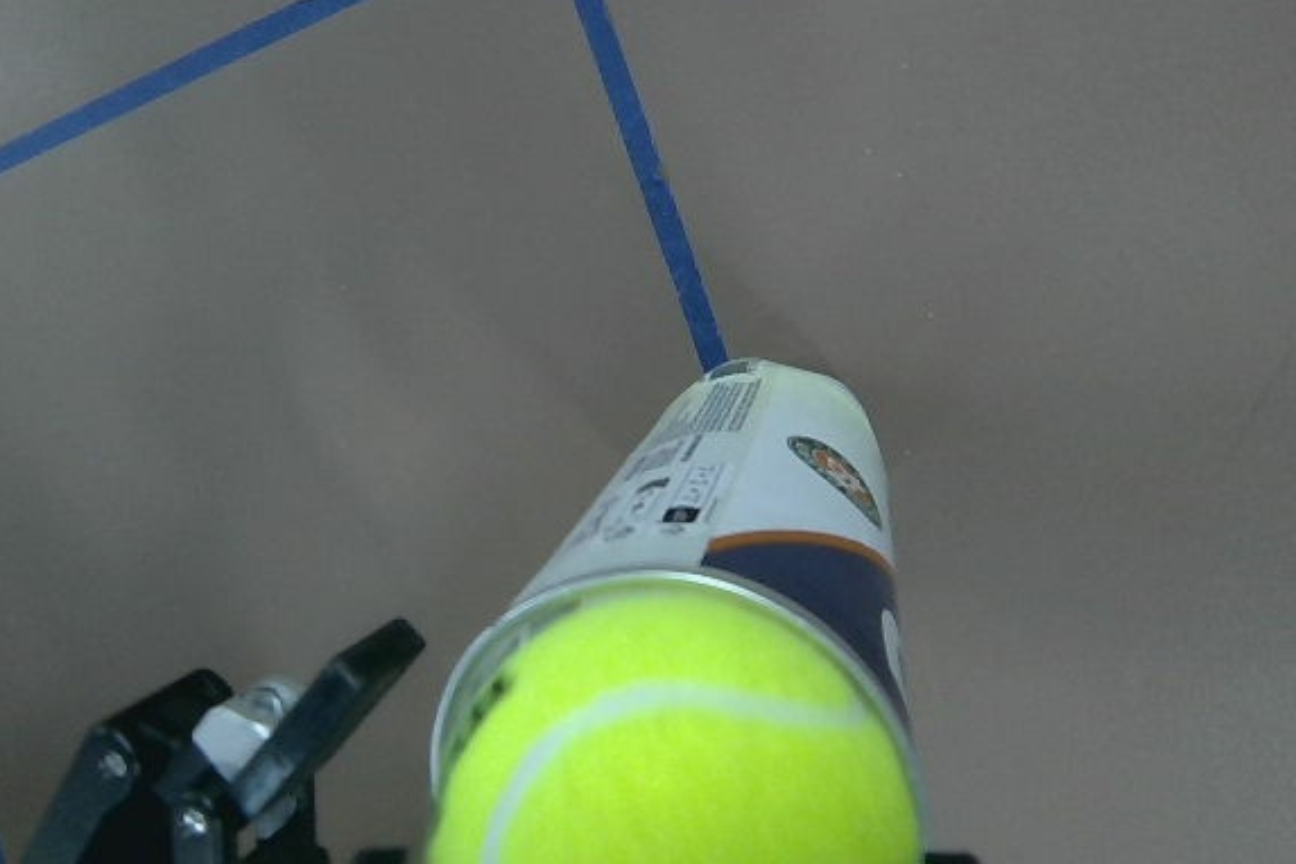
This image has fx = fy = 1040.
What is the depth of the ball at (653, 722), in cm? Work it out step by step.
Physical size ≈ 5.9 cm
Opposite edges: (476, 722), (883, 722)
Size in the image = 883 − 476 = 407 px
Distance from the camera = focal length × physical size ÷ size in the image = 1040 × 5.9 ÷ 407 = 15.1 cm
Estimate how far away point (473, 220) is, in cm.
38.3
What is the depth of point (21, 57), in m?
0.425
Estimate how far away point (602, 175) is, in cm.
36.8
